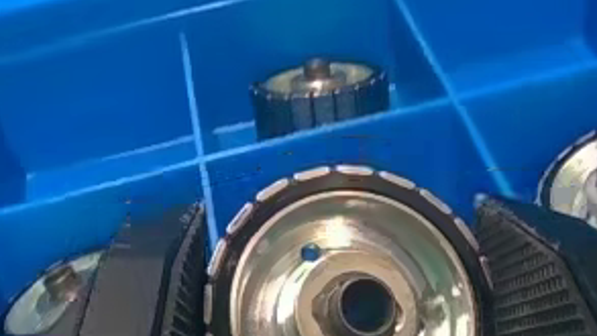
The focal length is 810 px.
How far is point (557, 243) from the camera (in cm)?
8.3
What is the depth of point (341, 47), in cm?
19.6
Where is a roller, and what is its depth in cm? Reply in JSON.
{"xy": [355, 328], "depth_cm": 9.5}
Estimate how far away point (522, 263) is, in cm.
8.8
